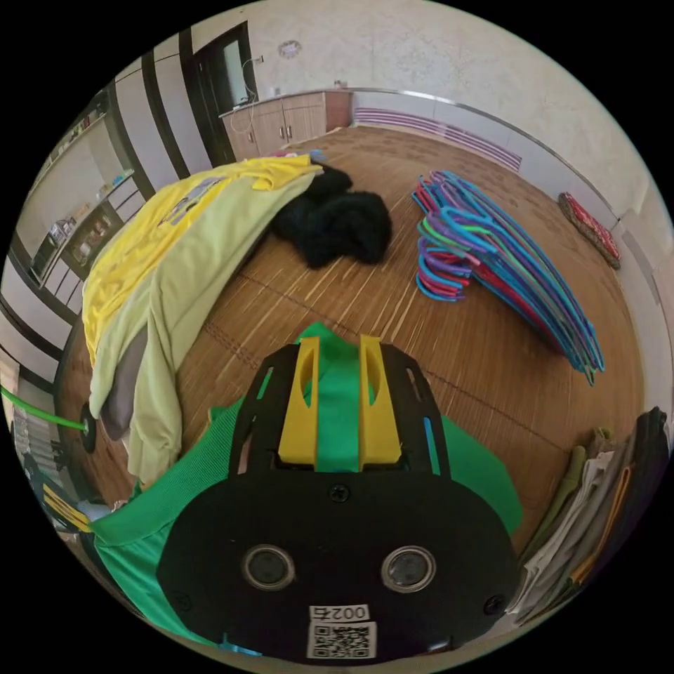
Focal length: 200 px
[request] Find out if the point at <380, 307> is farther than 0.6 m from the camera
Return a boolean.
[reply] False
[request] Could you work out the distance between the point at <477, 397> and the point at <369, 305>? Reply in plain English.
[reply] The Euclidean distance from the point at <477, 397> to the point at <369, 305> measures 0.213 m.
[request] please estimate depth for the point at <328, 447>
Reply in plain English.
[reply] The distance from the camera to the point at <328, 447> is 0.187 m.
[request] How far is the point at <215, 364> away from the point at <288, 182>? Reply in plain English.
[reply] The real-world distance between the point at <215, 364> and the point at <288, 182> is approximately 0.370 m.
[request] what depth is the point at <369, 305> at
Reply in plain English.
[reply] The estimated depth of the point at <369, 305> from the camera is 0.299 m.
[request] In terms of depth, which comes first from the camera: the point at <288, 182> or the point at <215, 364>? Reply in plain English.
[reply] Between the point at <288, 182> and the point at <215, 364>, the one closer to the camera is the point at <215, 364>.
[request] Which is the more distant of the point at <245, 301> and the point at <477, 397>? Reply in plain English.
[reply] Of the point at <245, 301> and the point at <477, 397>, the more distant from the viewpoint is the point at <245, 301>.
